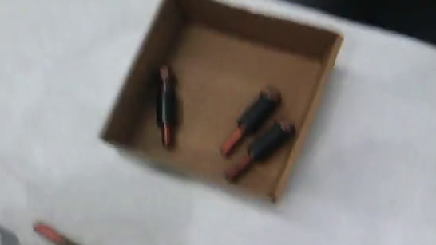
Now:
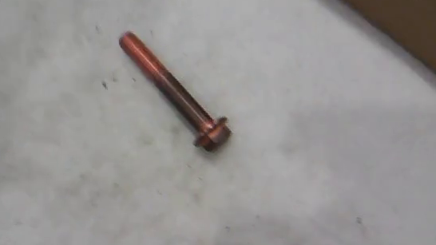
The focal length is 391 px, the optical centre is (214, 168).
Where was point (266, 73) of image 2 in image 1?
[129, 186]
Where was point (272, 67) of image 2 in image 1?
[132, 181]
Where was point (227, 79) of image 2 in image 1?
[108, 197]
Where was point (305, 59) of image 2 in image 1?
[150, 169]
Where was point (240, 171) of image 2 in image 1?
out of view
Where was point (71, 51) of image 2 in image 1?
[19, 212]
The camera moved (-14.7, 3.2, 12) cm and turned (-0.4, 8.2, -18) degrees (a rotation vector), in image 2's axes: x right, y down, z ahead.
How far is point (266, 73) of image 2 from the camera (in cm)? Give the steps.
Match in image 1: (129, 186)
Lens distortion: small
Without the rotation = (129, 186) rotated by (0.4, -8.2, 18) degrees = (68, 147)
Shift in x = 68 - 266 = -198 px
Pixels from centre = 68 - 214 = -146 px
Depth = (focal length · move right - pixels from centre · move ahead) / shift = (391 · (-14.7) - (-146) · 12) / (-198) = (-5747.7 - (-1752)) / (-198) = -3995.7 / (-198) = 20.2 cm
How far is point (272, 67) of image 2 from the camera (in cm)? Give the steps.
Match in image 1: (132, 181)
Lens distortion: small
Without the rotation = (132, 181) rotated by (0.4, -8.2, 18) degrees = (73, 143)
Shift in x = 73 - 272 = -199 px
Pixels from centre = 73 - 214 = -141 px
Depth = (focal length · move right - pixels from centre · move ahead) / shift = (391 · (-14.7) - (-141) · 12) / (-199) = (-5747.7 - (-1692)) / (-199) = -4055.7 / (-199) = 20.4 cm
